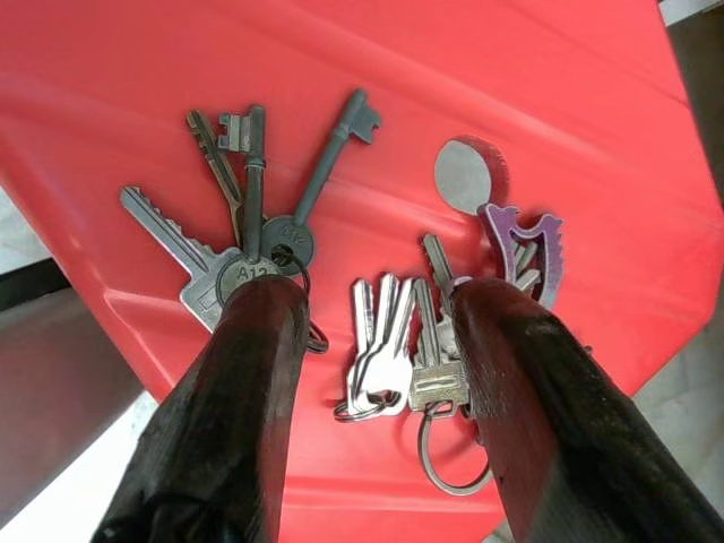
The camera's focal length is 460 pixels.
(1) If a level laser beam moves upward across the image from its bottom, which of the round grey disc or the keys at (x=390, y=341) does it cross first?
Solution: the keys
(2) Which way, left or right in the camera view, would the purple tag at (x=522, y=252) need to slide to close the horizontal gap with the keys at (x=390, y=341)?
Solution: left
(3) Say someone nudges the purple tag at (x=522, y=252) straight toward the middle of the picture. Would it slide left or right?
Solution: left
